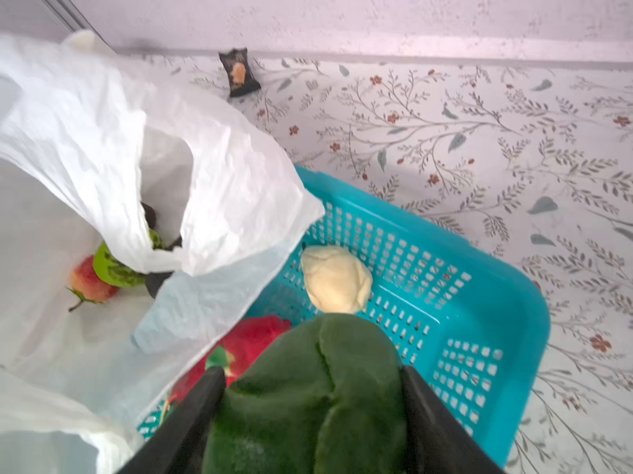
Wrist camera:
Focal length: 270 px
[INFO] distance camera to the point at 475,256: 200 mm
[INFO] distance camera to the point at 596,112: 335 mm
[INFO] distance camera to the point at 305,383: 80 mm
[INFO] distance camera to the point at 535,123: 343 mm
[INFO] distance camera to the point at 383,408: 77 mm
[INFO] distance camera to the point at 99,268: 309 mm
